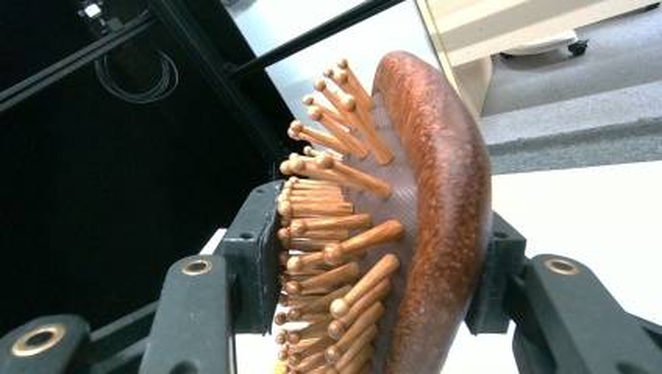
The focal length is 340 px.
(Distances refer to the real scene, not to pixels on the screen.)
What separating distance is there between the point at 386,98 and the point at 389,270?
0.153 feet

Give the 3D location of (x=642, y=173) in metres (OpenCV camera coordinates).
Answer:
(0.255, -0.011, 0.274)

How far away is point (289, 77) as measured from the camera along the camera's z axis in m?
1.537

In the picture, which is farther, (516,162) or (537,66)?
(537,66)

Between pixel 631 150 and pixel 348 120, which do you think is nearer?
pixel 348 120

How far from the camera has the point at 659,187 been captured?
25.4 cm

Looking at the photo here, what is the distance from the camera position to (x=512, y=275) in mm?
79

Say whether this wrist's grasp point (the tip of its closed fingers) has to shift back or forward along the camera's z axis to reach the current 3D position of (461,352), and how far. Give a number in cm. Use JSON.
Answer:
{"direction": "forward", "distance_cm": 11.4}

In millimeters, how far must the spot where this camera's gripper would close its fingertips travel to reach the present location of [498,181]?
283

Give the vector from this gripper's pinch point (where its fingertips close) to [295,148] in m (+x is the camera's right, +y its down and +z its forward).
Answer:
(-0.157, -0.180, 1.393)

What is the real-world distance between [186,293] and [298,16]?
4.648 feet

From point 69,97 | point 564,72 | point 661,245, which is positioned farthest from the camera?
point 564,72

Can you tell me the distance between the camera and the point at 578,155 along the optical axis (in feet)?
3.502

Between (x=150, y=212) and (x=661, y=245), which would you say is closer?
(x=661, y=245)

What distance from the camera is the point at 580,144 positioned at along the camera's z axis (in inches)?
42.96

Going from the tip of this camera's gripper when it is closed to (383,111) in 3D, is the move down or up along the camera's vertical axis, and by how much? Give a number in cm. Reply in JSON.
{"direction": "up", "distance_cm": 3.0}

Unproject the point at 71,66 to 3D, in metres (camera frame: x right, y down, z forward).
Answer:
(-0.791, -0.372, 1.029)

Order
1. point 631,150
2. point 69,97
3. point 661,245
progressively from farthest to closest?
point 69,97 → point 631,150 → point 661,245

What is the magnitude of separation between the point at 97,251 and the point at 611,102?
181.6 cm

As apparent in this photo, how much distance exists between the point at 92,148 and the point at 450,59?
4.221ft

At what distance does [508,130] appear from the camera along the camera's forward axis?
132.3 centimetres

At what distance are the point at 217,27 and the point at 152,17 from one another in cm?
23.7

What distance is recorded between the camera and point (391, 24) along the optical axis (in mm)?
1197

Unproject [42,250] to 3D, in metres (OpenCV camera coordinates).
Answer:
(-0.870, 0.191, 1.021)

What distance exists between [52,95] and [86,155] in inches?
7.86

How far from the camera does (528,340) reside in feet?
0.232

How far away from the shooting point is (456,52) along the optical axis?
1.208 meters
